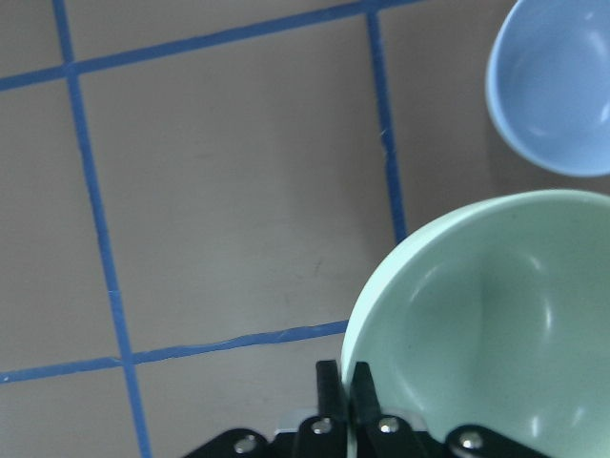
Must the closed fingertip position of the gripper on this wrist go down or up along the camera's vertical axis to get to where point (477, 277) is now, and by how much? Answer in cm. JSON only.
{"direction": "up", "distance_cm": 3.8}

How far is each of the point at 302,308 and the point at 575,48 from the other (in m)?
0.27

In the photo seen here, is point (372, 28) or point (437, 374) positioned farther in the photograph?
point (372, 28)

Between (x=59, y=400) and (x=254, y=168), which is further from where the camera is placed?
(x=59, y=400)

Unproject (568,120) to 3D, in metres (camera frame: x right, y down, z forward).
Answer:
(0.189, -0.080, 0.319)

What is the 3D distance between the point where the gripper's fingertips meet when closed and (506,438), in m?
0.06

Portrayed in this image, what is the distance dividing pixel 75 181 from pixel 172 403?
7.28 inches

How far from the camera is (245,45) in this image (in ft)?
1.03

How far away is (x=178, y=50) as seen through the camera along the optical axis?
0.31 meters

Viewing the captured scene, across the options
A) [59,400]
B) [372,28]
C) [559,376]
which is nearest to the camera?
[559,376]

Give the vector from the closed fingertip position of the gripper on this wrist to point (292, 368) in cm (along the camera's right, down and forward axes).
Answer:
(-2.4, 5.0, 18.6)

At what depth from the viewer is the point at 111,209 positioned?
329 millimetres

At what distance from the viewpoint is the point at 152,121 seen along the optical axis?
32.0cm

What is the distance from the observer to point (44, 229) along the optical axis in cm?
33.0

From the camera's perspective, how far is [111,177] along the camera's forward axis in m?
0.33

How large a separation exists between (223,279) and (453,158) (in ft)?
0.63

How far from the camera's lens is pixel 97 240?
332 mm

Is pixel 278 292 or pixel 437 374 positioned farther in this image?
pixel 278 292

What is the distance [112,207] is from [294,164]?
0.454 feet

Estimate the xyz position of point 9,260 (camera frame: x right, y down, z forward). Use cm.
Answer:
(-22.5, 2.3, 33.3)

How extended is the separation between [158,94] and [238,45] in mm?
67

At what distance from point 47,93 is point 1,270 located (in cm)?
13.7

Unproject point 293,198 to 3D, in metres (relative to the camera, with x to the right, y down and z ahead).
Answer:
(-0.011, -0.024, 0.327)

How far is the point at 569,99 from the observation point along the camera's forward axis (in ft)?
1.04

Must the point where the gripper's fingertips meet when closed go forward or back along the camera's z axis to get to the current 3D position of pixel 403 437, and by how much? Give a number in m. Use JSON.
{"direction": "back", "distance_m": 0.051}

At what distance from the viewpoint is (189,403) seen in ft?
1.14

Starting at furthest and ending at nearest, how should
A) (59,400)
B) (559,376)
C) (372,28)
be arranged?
(59,400), (372,28), (559,376)
